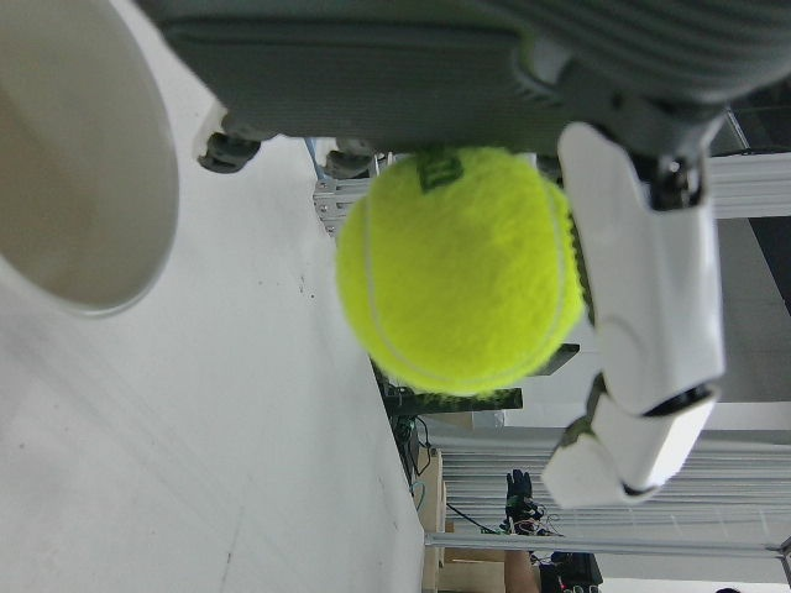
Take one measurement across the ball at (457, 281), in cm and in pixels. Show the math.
True span ~ 5.3 cm
Opposite edges: (439, 149), (474, 394)
Span in the image = sqrt((474 - 439)**2 + (394 - 149)**2) = 247 px
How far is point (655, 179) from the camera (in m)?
0.075
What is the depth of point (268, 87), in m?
0.089
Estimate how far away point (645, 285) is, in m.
0.079
